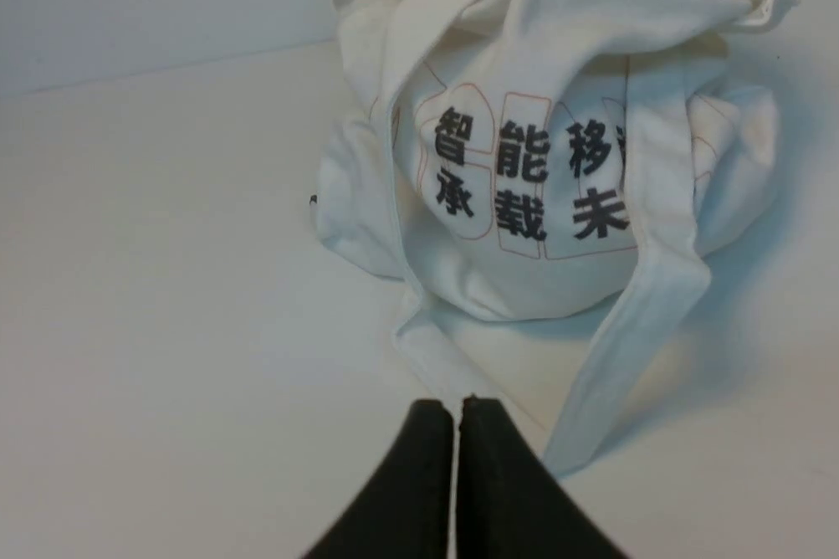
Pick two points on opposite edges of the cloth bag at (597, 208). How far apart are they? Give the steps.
Actual span ≈ 18.7 cm
Edges: (319, 185), (751, 222)
Apparent span = √((751 - 319)² + (222 - 185)²) = 434 px
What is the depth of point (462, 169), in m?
0.258
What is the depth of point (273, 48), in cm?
54.8
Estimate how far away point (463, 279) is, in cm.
31.1
